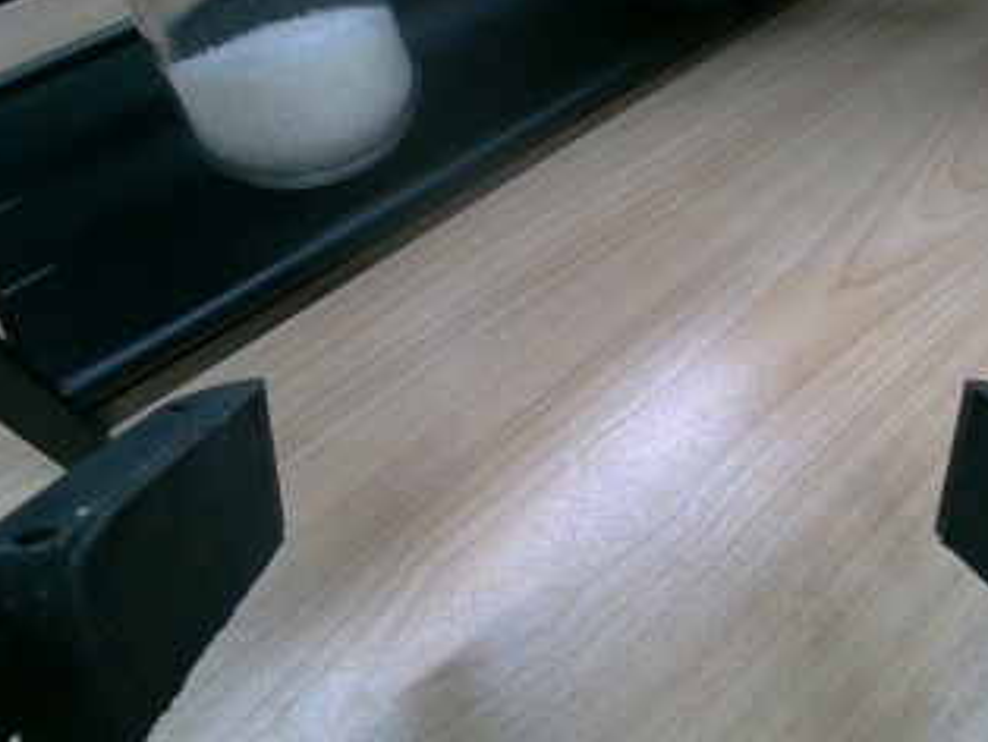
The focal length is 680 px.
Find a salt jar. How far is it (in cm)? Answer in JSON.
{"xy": [284, 61], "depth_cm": 15.9}
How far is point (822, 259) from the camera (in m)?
0.157
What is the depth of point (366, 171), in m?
0.187
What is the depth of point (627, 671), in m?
0.107
